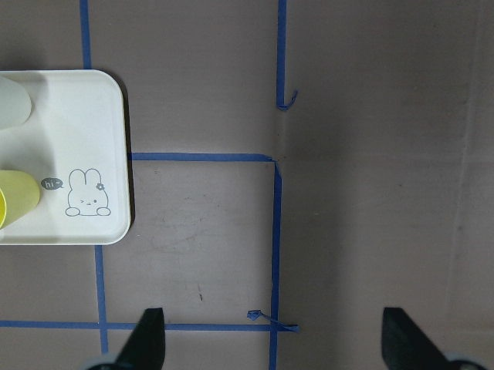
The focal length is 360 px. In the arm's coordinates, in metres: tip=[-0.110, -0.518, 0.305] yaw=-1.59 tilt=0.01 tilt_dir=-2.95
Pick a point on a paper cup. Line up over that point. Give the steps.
Paper cup: at (19, 189)
Where the gripper would land: (259, 201)
Gap right in the image ≈ -0.284 m
Gap up in the image ≈ 0.027 m
Image right, in the arm's axes = (cos(yaw), sin(yaw)) = (cos(-1.59), sin(-1.59)) = (-0.019, -1.000)
Image up, in the arm's axes = (-sin(yaw), cos(yaw)) = (1.000, -0.019)
Move = gap right * image right + gap up * image up = -0.284 * (-0.019, -1.000) + 0.027 * (1.000, -0.019) = (0.032, 0.283) m
Goal = tip + move = (-0.110, -0.518) + (0.032, 0.283) = (-0.078, -0.235) m
Distance to move = sqrt(0.032^2 + 0.283^2) = 0.285 m
Lined up already (within 0.02 m)? 0.285 >= 0.02, so no
